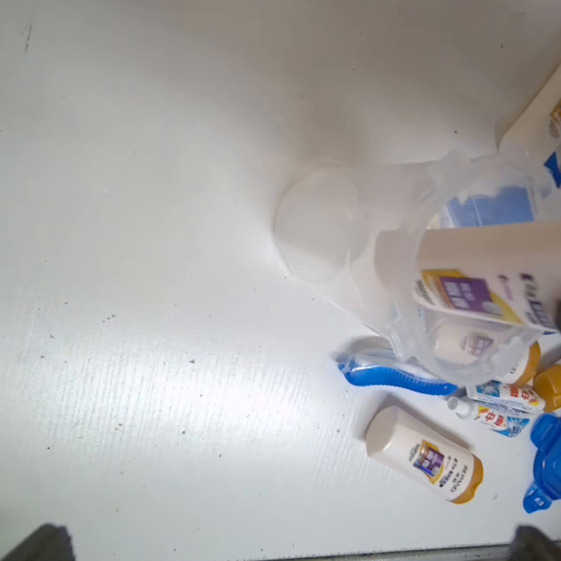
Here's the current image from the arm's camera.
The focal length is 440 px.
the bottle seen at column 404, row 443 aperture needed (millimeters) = 38
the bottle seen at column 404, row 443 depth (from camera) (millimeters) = 323
